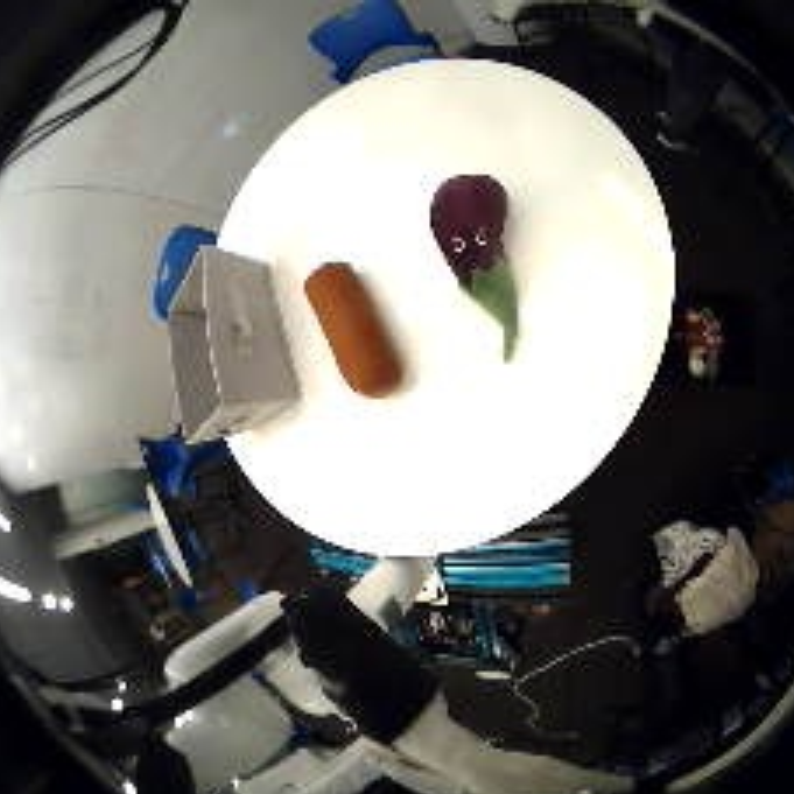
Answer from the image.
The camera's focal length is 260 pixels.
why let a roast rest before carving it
Resting lets the juices settle back into the meat so less runs out when you cut it.
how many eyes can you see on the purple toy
two eyes
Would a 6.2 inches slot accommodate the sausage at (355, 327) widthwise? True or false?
true
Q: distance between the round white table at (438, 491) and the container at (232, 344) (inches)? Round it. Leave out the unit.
16
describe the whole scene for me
A wide fisheye view looks down on a bright, round white tabletop holding a few objects, including soft-looking toys. The room around it is cluttered, with blue items, cables and dark flooring near the edges.
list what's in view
A round white table with a purple plush eggplant, a brown-orange cylindrical object and a grey open box, plus blue items and clutter around it.
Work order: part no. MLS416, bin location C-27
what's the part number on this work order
The part number is MLS416.
